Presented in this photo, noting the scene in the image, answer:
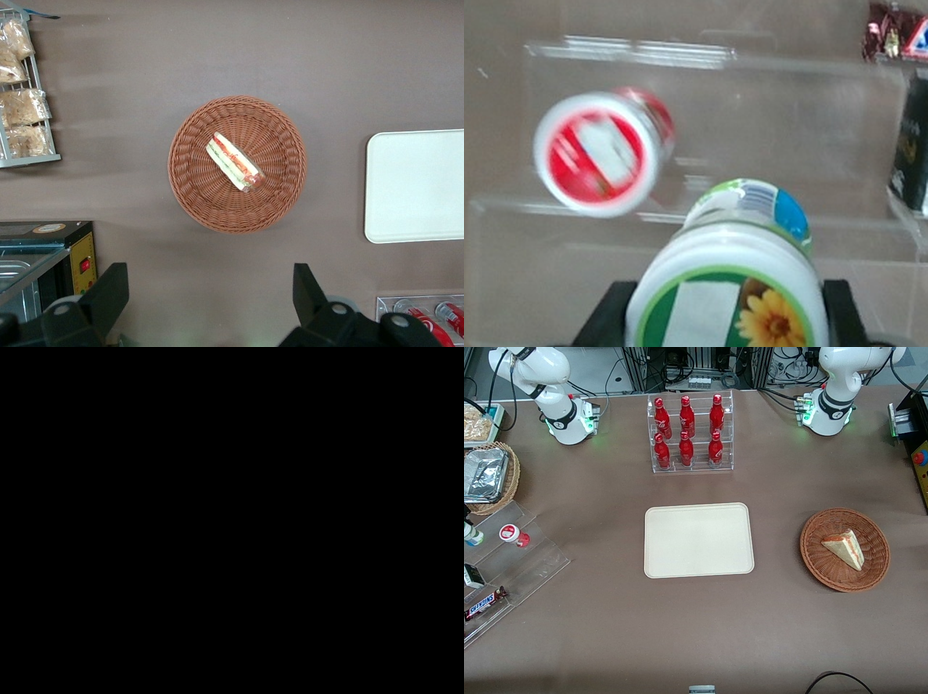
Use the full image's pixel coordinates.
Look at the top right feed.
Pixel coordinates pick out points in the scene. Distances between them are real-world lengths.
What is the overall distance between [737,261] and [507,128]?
0.34 m

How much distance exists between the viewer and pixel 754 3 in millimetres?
394

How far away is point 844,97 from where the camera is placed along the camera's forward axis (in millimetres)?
400

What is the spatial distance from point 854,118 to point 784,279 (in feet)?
0.96

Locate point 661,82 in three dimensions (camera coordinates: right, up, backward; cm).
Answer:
(-2.6, 7.1, -41.2)

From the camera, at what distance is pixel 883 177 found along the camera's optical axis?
0.41 meters

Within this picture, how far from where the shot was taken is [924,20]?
339mm

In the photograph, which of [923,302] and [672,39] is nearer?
[923,302]

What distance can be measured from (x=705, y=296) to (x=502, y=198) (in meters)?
0.34

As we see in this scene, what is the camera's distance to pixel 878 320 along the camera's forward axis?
11.73 inches

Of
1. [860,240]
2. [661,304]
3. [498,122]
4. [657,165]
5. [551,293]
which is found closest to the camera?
[661,304]

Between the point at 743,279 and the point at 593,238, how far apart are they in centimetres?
26.8

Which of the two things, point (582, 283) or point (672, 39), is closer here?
point (582, 283)

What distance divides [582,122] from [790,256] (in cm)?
14.0

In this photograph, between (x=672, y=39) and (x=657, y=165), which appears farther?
(x=672, y=39)

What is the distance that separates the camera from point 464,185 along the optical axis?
0.45m

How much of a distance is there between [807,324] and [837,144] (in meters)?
0.29

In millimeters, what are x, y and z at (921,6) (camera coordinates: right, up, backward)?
(173, 128, -382)

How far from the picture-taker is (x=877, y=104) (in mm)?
397

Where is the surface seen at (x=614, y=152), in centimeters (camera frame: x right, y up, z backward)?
(-3.6, 1.0, -25.1)

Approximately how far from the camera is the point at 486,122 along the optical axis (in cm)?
43.2

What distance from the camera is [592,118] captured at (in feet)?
0.81

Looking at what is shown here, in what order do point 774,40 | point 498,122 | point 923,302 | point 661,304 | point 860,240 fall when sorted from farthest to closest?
point 498,122
point 774,40
point 860,240
point 923,302
point 661,304
